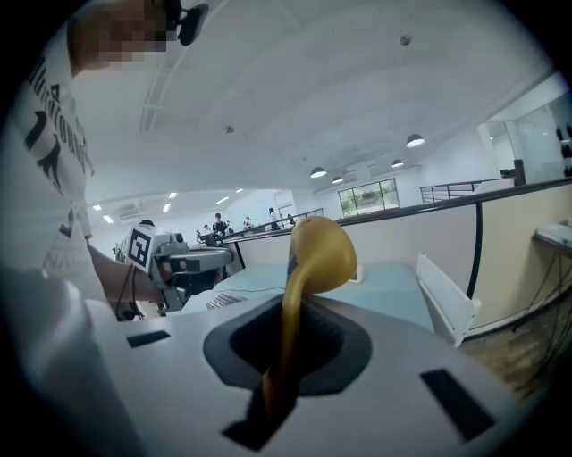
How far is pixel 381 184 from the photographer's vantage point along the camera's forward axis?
5676mm

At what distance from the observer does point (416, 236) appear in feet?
1.809

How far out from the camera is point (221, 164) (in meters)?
2.887

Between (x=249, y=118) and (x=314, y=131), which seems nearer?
(x=249, y=118)

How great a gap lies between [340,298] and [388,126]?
5.661 m

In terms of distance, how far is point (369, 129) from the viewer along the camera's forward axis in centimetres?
367.5

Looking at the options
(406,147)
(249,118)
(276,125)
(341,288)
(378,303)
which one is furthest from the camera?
(406,147)

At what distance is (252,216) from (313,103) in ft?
15.662

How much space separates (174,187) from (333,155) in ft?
18.410

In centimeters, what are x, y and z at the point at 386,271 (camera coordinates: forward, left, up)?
(56.5, -46.5, -23.1)

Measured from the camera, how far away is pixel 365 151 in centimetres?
511.5

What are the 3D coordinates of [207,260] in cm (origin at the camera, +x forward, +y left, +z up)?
(19.6, 14.0, -5.8)

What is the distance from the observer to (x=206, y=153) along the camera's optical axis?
2.557m

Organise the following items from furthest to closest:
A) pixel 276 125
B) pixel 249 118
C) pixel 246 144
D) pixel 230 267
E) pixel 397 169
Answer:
pixel 397 169 → pixel 246 144 → pixel 276 125 → pixel 249 118 → pixel 230 267

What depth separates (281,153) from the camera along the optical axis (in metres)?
4.431

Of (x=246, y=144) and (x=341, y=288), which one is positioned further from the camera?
(x=246, y=144)

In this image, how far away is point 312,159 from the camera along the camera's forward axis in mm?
5241

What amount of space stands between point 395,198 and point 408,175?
1.322 meters

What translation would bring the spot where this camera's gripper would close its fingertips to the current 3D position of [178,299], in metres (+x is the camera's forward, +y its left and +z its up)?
(0.072, 0.199, -0.081)

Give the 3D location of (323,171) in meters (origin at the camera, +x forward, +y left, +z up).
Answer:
(4.032, -0.993, 1.704)

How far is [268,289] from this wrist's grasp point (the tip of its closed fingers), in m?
0.692

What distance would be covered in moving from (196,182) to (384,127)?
5902 mm

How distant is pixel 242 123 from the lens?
2685mm

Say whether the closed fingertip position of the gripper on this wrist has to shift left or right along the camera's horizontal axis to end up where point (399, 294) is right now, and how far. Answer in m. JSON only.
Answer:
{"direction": "right", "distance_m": 0.414}

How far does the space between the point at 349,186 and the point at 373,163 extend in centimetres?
160.9

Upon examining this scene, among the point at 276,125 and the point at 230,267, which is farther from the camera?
the point at 276,125

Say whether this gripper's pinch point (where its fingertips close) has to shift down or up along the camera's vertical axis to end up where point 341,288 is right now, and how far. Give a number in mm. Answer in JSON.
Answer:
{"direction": "down", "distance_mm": 238}
